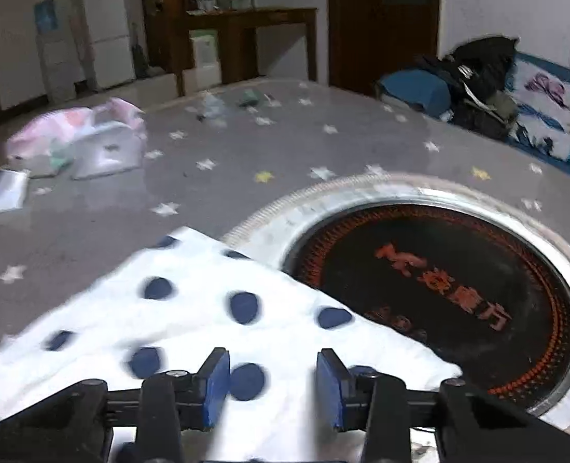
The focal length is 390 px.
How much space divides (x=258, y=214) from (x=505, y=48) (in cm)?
180.0

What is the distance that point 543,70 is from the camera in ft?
4.579

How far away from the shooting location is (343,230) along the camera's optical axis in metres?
0.317

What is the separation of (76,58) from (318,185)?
4666mm

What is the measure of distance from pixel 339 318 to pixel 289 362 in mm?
41

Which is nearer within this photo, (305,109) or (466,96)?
(305,109)

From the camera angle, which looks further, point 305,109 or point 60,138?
point 305,109

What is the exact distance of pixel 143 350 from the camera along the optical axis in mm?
171

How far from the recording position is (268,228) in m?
0.319

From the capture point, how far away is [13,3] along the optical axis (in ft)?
9.904

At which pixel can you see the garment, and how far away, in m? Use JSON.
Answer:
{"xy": [189, 319], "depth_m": 0.192}

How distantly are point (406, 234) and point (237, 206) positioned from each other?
0.497 feet

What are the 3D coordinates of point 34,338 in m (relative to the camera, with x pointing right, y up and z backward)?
(-0.139, -0.057, -0.176)

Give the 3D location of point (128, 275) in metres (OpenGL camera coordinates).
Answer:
(-0.093, -0.025, -0.217)

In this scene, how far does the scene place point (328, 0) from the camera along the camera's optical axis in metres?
2.348

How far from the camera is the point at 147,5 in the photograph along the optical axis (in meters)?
4.034

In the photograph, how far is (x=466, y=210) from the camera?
348 millimetres

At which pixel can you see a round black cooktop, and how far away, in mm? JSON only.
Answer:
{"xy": [432, 304], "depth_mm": 248}
